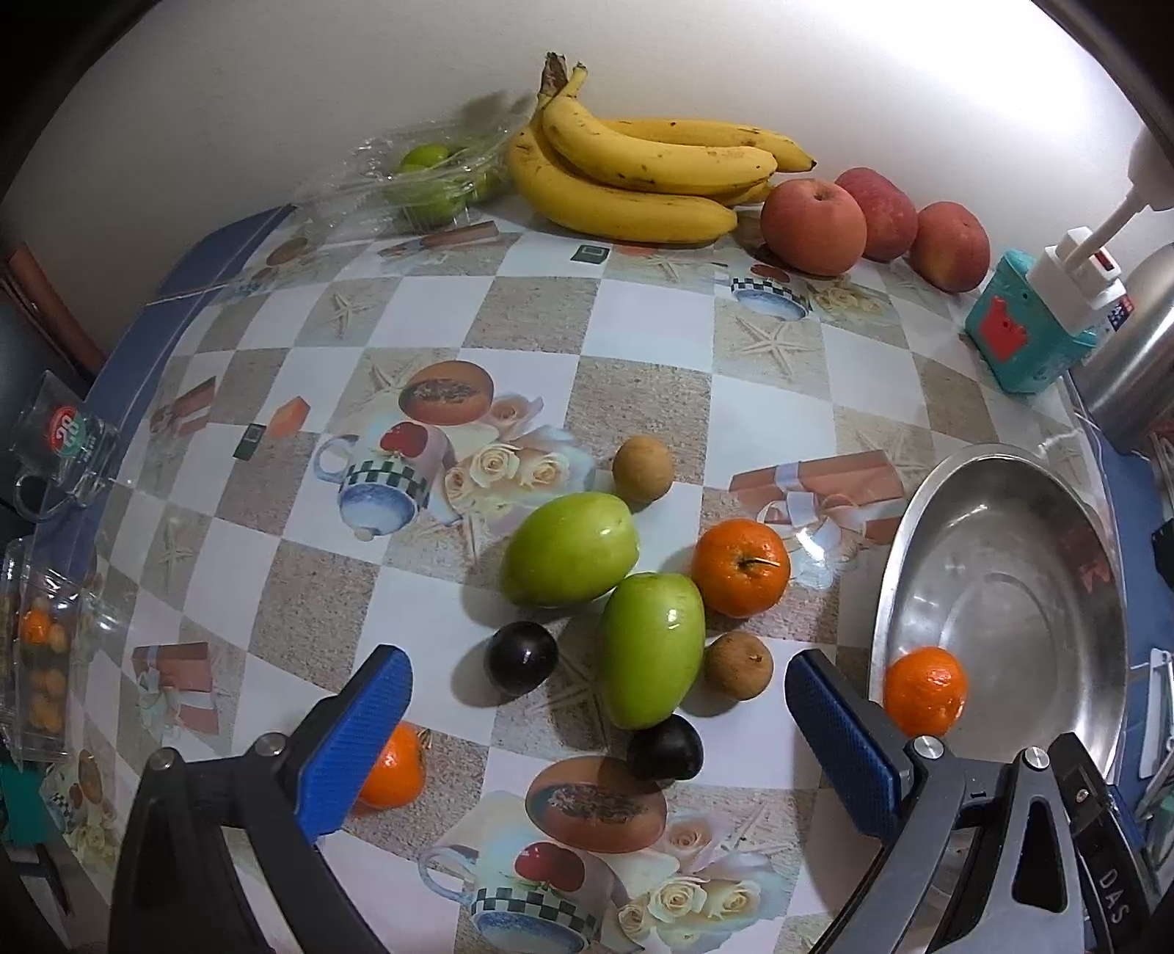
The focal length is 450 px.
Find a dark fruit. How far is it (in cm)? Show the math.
Location: (519, 654)
Edges: (495, 632), (543, 680)
Span in pixels = √((543 - 495)² + (680 - 632)²) = 68 px
Actual span ≈ 2.4 cm
Distance from the camera = focal length · actual span / span in pixels = 450 · 2.4 / 68 = 15.9 cm
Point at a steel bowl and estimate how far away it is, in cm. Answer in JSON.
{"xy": [968, 534], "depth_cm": 17.7}
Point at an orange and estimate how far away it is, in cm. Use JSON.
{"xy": [739, 571], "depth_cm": 15.1}
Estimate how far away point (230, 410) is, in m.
0.23
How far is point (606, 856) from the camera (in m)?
0.14
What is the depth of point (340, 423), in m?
0.21
